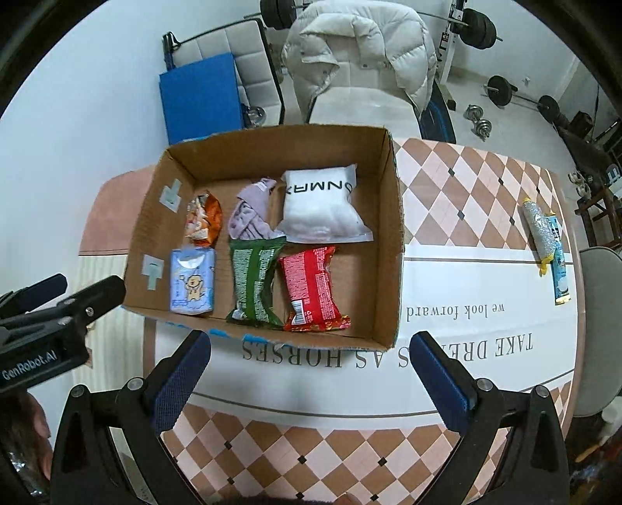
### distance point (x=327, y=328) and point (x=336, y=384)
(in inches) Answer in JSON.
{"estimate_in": 3.3}

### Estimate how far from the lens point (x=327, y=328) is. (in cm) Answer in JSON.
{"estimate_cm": 29.9}

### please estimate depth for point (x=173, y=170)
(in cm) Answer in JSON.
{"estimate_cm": 33.5}

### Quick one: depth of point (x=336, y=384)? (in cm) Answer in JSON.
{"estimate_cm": 29.9}

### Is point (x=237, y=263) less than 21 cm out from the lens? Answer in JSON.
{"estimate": false}

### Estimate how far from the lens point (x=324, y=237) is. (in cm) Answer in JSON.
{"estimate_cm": 30.5}

